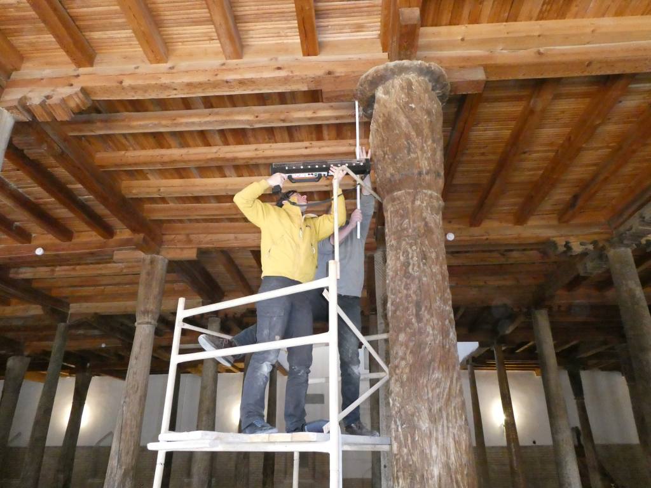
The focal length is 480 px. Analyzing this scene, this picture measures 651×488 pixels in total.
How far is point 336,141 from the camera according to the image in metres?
5.88

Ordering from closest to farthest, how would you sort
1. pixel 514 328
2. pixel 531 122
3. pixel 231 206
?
pixel 531 122, pixel 231 206, pixel 514 328

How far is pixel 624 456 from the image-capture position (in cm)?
1759

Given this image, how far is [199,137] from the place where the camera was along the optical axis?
6.02m

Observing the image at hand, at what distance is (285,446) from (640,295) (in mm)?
6579

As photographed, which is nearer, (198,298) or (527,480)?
(198,298)

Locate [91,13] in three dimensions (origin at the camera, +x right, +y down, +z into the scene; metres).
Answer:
(-2.14, -2.11, 4.43)

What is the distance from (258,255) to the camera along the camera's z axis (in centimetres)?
938

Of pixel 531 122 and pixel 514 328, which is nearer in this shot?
pixel 531 122

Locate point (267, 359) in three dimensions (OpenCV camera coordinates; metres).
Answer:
(-0.40, 0.79, 3.33)

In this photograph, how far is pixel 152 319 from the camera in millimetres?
7781

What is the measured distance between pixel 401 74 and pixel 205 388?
28.8 feet

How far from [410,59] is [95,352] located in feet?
55.1

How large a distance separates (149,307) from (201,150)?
3.04 meters

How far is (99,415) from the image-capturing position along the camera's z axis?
787 inches

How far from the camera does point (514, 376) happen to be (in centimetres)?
1903

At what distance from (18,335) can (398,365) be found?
1506 centimetres

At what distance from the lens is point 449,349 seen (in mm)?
2855

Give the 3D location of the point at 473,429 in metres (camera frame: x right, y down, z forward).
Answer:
(5.19, 6.48, 16.95)

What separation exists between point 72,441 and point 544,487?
15.9 m

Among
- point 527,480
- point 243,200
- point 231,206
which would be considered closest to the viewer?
point 243,200

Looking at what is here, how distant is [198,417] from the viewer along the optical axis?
1024 centimetres

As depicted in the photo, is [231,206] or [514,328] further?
[514,328]
